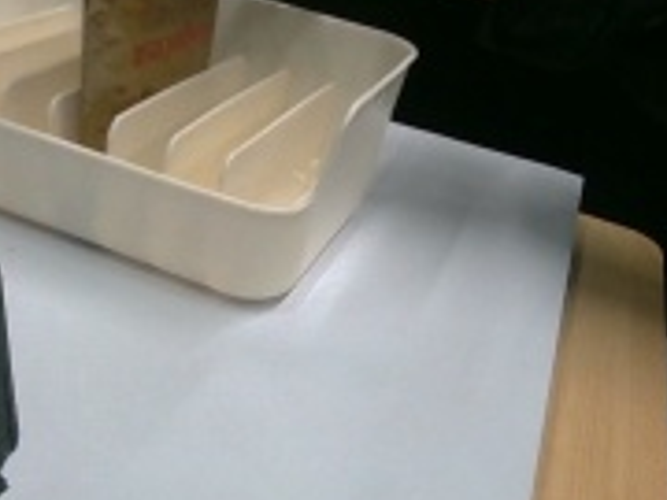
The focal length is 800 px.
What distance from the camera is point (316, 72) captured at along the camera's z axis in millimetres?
407

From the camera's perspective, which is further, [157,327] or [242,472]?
[157,327]

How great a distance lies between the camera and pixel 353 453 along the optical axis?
27.3cm

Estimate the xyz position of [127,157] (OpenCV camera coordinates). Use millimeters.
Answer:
(-86, -38, 333)

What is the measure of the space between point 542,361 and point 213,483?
0.16 metres

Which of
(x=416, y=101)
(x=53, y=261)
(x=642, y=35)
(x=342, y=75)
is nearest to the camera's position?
(x=53, y=261)

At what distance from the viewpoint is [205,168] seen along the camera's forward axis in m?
0.35

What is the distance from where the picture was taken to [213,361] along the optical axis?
0.985 feet

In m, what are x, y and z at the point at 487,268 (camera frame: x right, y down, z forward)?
(0.077, 0.010, 0.409)

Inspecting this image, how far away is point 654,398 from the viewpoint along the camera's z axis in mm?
368

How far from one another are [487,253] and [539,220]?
66mm

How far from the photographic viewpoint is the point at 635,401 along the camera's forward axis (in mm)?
363

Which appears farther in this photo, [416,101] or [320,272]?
[416,101]

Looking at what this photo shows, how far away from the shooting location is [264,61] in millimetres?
412

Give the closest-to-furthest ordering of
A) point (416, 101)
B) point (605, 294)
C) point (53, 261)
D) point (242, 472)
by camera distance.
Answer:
point (242, 472) → point (53, 261) → point (605, 294) → point (416, 101)

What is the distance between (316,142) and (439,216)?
100mm

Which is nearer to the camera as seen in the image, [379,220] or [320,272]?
[320,272]

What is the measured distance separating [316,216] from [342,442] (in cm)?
9.4

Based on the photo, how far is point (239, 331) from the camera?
31.9 cm

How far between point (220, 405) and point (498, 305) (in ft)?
0.51

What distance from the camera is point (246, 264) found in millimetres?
319

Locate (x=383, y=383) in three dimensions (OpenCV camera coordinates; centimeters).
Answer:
(1.9, 5.2, 31.0)

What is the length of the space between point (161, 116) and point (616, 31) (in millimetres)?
205
